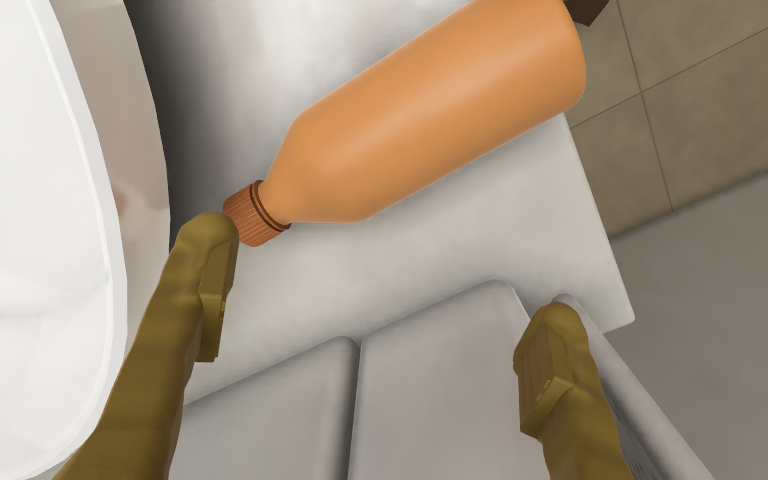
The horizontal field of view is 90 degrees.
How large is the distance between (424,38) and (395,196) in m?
0.081

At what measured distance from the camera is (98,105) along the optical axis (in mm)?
148

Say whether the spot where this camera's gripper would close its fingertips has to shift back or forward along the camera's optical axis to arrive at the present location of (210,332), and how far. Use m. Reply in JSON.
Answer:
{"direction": "back", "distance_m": 0.039}

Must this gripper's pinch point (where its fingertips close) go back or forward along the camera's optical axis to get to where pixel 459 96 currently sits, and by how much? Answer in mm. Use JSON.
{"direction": "forward", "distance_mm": 48}

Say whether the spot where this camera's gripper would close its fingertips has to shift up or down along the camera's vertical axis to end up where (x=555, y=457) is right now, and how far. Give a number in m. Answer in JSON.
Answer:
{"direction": "down", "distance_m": 0.035}

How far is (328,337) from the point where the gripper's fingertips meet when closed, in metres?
0.216

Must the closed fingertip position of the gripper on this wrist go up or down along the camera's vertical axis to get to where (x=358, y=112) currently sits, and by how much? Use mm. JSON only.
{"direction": "up", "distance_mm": 82}

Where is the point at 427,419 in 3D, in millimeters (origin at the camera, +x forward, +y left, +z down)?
(225, -25, 105)

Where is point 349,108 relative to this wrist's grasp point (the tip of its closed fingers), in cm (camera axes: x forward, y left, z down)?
(6.0, 1.8, -8.5)

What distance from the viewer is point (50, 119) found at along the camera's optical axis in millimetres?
249

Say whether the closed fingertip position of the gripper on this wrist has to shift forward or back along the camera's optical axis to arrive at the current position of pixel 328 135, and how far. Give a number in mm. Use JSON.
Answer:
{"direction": "forward", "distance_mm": 62}

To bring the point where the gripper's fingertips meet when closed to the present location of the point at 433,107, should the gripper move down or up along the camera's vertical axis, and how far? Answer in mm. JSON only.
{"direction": "up", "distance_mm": 82}

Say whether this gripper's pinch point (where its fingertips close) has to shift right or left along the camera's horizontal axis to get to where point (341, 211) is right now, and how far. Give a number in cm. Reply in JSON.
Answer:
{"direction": "left", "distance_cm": 2.4}

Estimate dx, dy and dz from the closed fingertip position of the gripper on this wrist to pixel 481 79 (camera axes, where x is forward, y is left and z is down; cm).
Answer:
(4.5, -4.5, -9.3)

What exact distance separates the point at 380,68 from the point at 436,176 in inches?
2.47

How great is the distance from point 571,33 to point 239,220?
7.77 inches

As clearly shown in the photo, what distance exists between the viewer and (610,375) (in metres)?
0.235

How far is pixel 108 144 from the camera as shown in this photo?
0.153 metres

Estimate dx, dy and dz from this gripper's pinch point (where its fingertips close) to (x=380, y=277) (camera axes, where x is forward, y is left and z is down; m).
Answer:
(0.174, 0.003, 0.012)

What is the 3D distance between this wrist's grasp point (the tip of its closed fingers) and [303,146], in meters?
0.103
